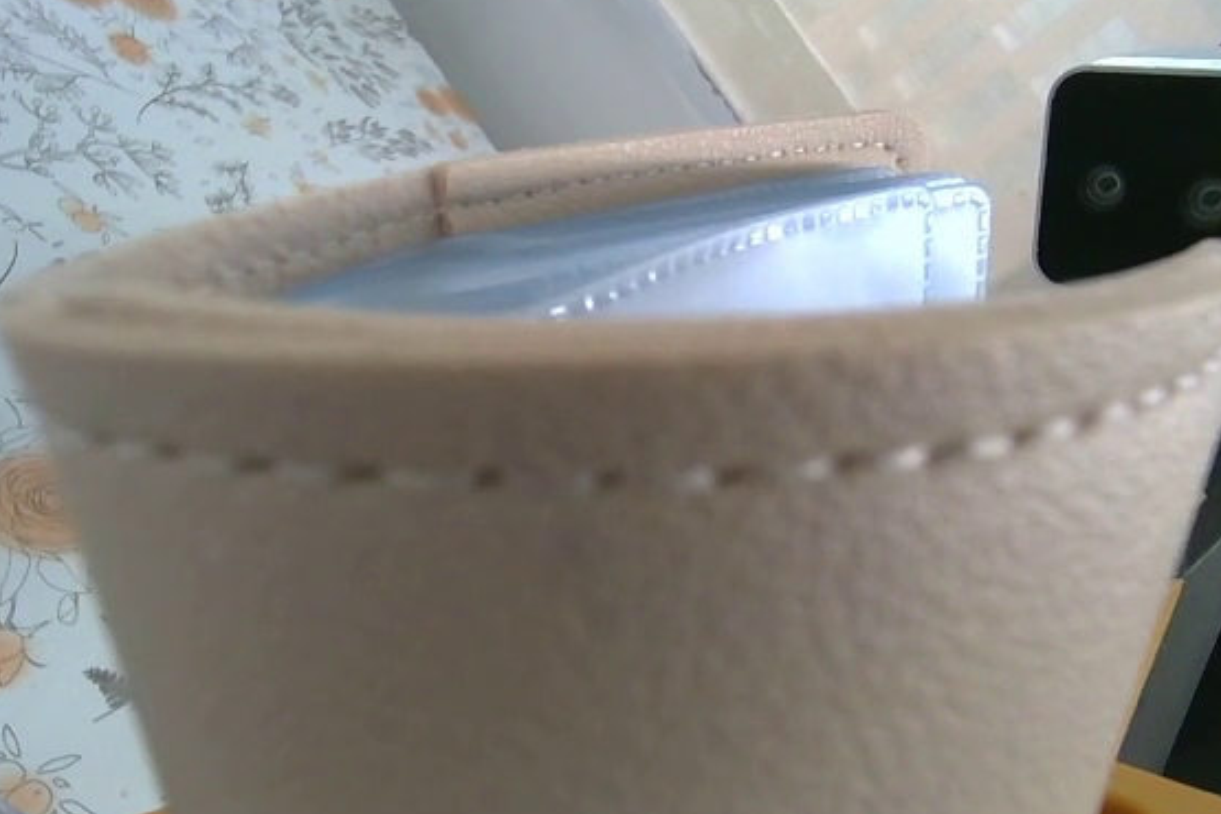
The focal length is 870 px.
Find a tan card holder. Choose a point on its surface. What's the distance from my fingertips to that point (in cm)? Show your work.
Where the fingertips would meet: at (688, 747), depth ≈ 9.3 cm
Tan card holder: at (658, 634), depth ≈ 4.2 cm
Ahead = object depth - fingertip depth = 4.2 - 9.3 = -5.1 cm
Right of the fingertips ≈ -0.2 cm
Down from the fingertips ≈ -2.5 cm
Total distance = sqrt(ahead^2 + right^2 + down^2) = sqrt((-5.1)^2 + (-0.2)^2 + (-2.5)^2) = 5.7 cm
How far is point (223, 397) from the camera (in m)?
0.040
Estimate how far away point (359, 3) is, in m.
0.668
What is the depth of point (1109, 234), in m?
0.158
